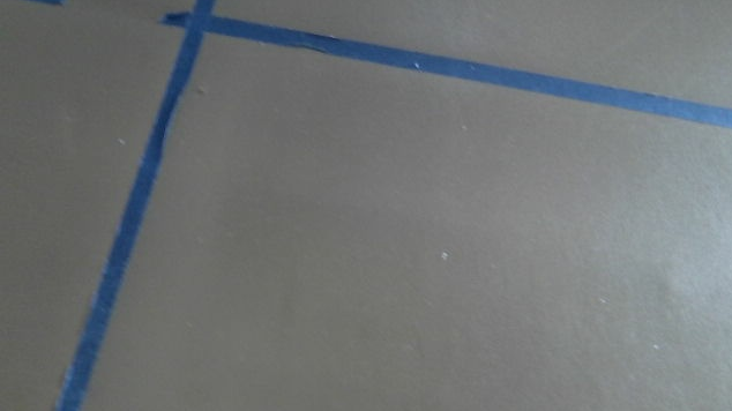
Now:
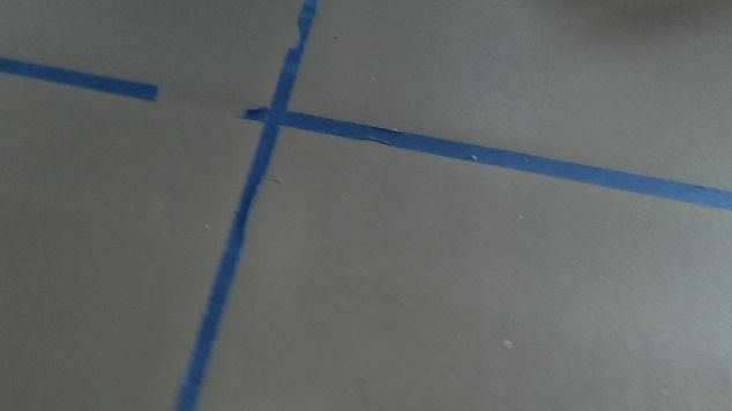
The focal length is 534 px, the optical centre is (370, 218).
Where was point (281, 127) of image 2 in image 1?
[205, 33]
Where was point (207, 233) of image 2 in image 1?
[122, 147]
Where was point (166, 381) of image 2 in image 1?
[78, 304]
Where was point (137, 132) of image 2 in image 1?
[44, 38]
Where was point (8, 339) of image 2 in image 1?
out of view
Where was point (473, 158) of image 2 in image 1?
[416, 66]
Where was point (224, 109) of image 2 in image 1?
[141, 13]
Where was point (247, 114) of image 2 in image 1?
[167, 20]
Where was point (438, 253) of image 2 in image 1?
[374, 166]
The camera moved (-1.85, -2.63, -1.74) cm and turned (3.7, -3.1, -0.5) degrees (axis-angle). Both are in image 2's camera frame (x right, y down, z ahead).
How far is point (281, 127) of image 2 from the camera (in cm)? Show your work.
Match in image 1: (205, 33)
Lens distortion: small
With the camera's turn undone = (205, 33) rotated by (-3.7, 3.1, 0.5) degrees = (240, 72)
Disparity in y = 72 - 127 = -55 px
Pixels from centre = 72 - 218 = -146 px
Depth = (focal length · move down - pixels from centre · move ahead) / disparity = (534 · (-2.63) - (-146) · (-1.74)) / (-55) = (-1404.42 - 254.04) / (-55) = -1658.46 / (-55) = 30.2 cm
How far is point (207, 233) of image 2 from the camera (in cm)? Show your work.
Match in image 1: (122, 147)
Lens distortion: small
With the camera's turn undone = (122, 147) rotated by (-3.7, 3.1, 0.5) degrees = (158, 181)
Disparity in y = 181 - 233 = -52 px
Pixels from centre = 181 - 218 = -37 px
Depth = (focal length · move down - pixels from centre · move ahead) / disparity = (534 · (-2.63) - (-37) · (-1.74)) / (-52) = (-1404.42 - 64.38) / (-52) = -1468.8 / (-52) = 28.2 cm
